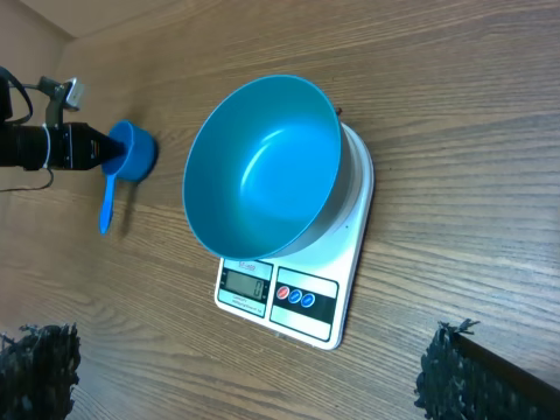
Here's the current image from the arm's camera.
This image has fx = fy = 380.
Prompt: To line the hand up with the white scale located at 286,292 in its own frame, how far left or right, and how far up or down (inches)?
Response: The gripper should go 1 in right and 6 in down.

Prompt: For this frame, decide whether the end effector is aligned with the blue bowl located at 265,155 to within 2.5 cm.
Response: No.

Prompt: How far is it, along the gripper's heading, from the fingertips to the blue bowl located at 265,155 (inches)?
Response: Approximately 12 in.

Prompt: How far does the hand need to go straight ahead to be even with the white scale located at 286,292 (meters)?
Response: Roughly 0.23 m ahead of the tips.

